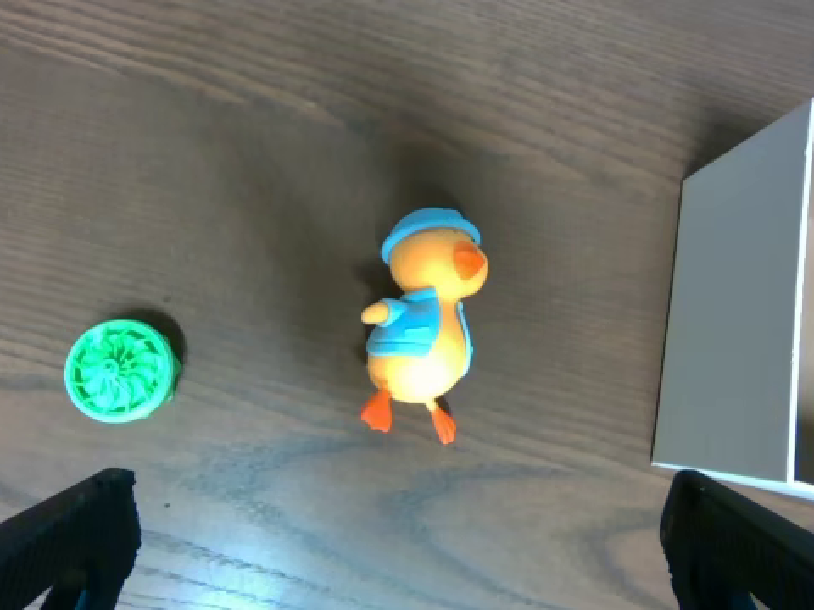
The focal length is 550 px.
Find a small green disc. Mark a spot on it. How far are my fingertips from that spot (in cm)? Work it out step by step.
Where the fingertips would meet: pixel (386, 501), depth: about 9.5 cm
Small green disc: pixel (122, 366), depth: about 27.6 cm
Forward = object depth - fingertip depth = 27.6 - 9.5 = 18.1 cm
Right of the fingertips: about -13.4 cm
Down from the fingertips: about -0.3 cm
Total distance = sqrt(forward^2 + right^2 + down^2) = sqrt(18.1^2 + (-13.4)^2 + (-0.3)^2) = 22.5 cm
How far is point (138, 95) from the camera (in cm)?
32.9
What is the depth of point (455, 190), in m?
0.343
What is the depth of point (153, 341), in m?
0.282
